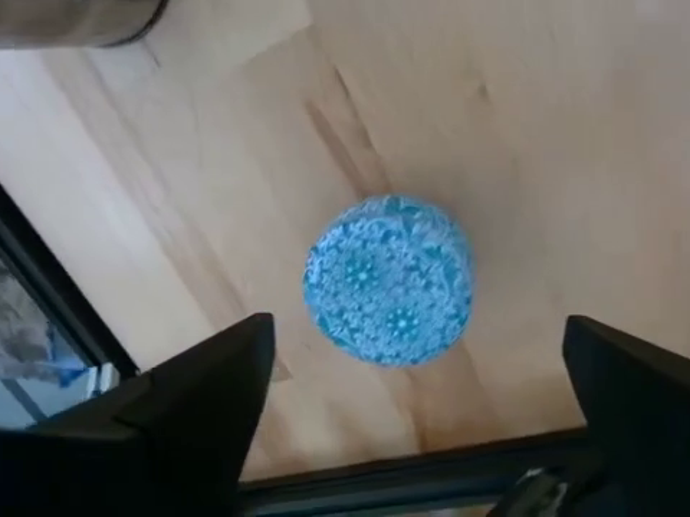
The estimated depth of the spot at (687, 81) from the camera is 5.3 in.
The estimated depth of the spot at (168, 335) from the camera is 9.8 in.
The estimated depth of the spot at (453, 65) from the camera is 6.1 in.
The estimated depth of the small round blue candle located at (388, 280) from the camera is 6.0 in.
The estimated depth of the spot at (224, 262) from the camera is 8.6 in.
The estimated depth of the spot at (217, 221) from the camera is 8.3 in.
